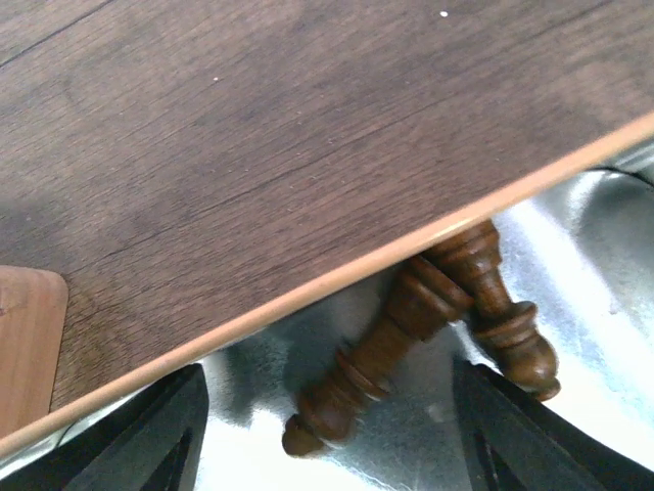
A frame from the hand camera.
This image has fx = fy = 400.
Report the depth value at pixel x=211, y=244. Pixel x=211, y=244 appears at a camera distance of 116 millimetres.
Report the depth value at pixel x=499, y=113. Pixel x=499, y=113 appears at a camera distance of 108 millimetres.
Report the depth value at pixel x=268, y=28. Pixel x=268, y=28 appears at a camera distance of 121 millimetres.
